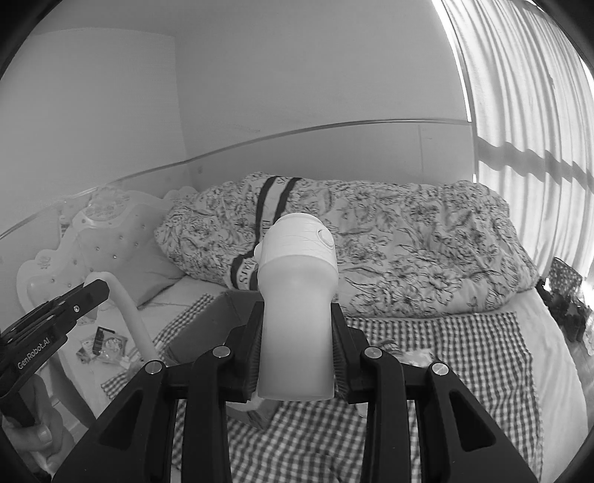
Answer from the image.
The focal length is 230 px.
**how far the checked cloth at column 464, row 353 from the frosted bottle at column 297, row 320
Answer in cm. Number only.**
53.4

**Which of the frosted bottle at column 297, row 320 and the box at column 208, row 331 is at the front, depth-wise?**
frosted bottle

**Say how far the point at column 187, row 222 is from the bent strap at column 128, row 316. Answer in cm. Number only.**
92.1

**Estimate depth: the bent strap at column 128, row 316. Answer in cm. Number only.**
15.7

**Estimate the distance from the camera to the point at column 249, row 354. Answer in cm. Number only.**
7.9

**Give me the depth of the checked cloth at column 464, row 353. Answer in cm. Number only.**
38.7

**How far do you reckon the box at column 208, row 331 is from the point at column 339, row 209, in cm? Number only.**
65.9

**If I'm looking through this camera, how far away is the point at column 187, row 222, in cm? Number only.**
98.3

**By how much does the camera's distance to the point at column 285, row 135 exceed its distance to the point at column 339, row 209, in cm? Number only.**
41.0

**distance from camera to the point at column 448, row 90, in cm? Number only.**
81.7

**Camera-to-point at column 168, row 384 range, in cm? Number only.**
6.1

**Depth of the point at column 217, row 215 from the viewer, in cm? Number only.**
104.5

